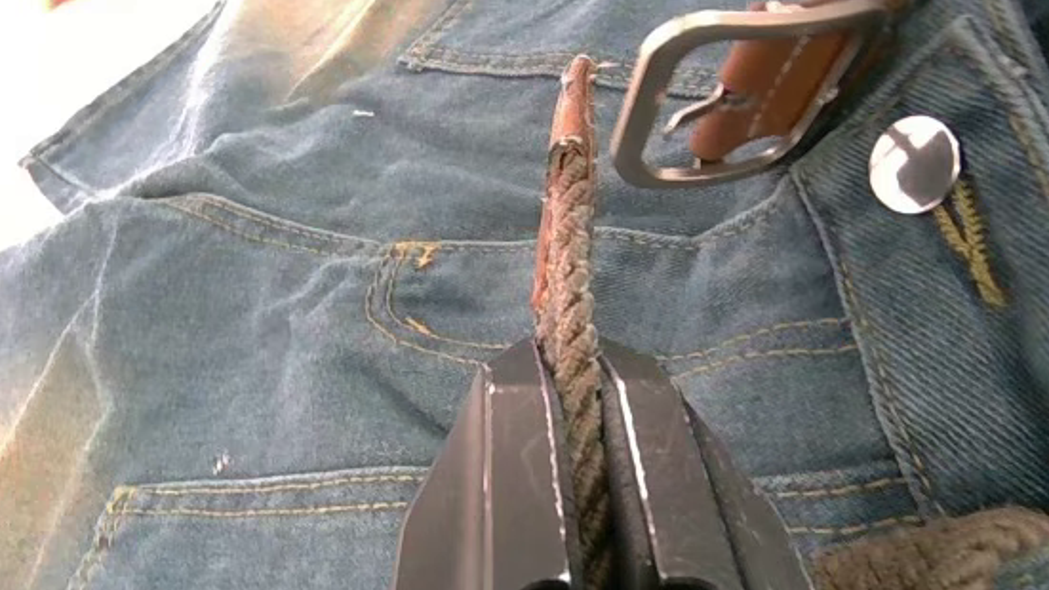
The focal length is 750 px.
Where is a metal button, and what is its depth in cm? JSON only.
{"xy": [914, 157], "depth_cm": 12.0}
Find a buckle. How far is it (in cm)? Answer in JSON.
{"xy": [859, 18], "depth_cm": 11.7}
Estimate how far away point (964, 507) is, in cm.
10.3
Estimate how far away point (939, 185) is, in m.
0.12
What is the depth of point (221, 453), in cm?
20.4
